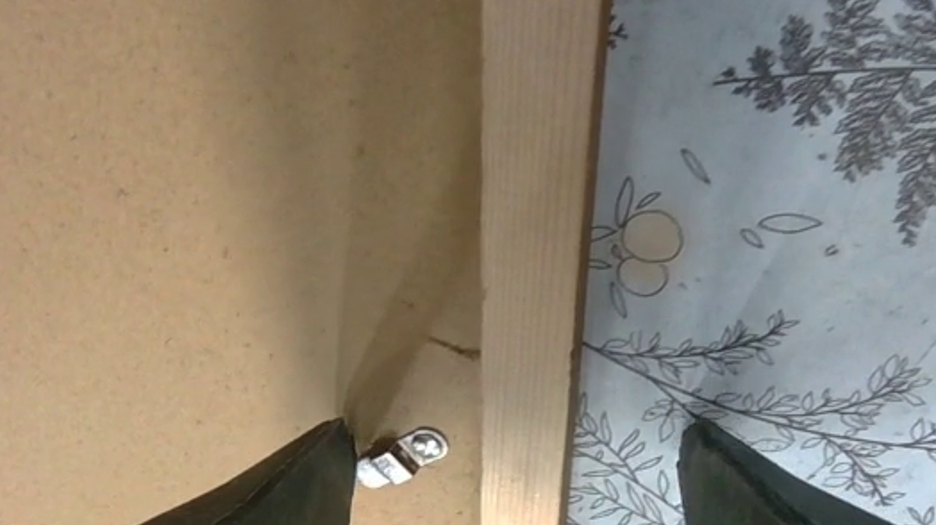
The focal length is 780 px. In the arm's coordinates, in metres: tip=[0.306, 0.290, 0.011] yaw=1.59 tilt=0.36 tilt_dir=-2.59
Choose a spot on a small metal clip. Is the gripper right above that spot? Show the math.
Small metal clip: pixel (397, 458)
Going straight down, the gripper lands at: (514, 435)
Offset right in the picture ≈ -0.025 m
Offset up in the picture ≈ -0.010 m
Picture right, in the arm's axes = (cos(yaw), sin(yaw)) = (cos(1.59), sin(1.59)) = (-0.019, 1.000)
Picture up, in the arm's axes = (-sin(yaw), cos(yaw)) = (-1.000, -0.019)
Move = offset right · picture right + offset up · picture up = -0.025 · (-0.019, 1.000) + (-0.010) · (-1.000, -0.019) = (0.010, -0.025) m
Goal = tip + move = (0.306, 0.290) + (0.010, -0.025) = (0.316, 0.265) m
Distance to move = √(0.010² + (-0.025)²) = 0.027 m
Lined up (within 0.02 m)? 0.027 ≥ 0.02, so no
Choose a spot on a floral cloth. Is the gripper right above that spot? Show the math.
Floral cloth: pixel (929, 241)
Going straight down, the gripper lands at: (514, 435)
Offset right in the picture ≈ 0.066 m
Offset up in the picture ≈ 0.044 m
Picture right, in the arm's axes = (cos(yaw), sin(yaw)) = (cos(1.59), sin(1.59)) = (-0.019, 1.000)
Picture up, in the arm's axes = (-sin(yaw), cos(yaw)) = (-1.000, -0.019)
Move = offset right · picture right + offset up · picture up = 0.066 · (-0.019, 1.000) + 0.044 · (-1.000, -0.019) = (-0.045, 0.065) m
Goal = tip + move = (0.306, 0.290) + (-0.045, 0.065) = (0.261, 0.355) m
Distance to move = √((-0.045)² + 0.065²) = 0.079 m
Lined up (within 0.02 m)? 0.079 ≥ 0.02, so no
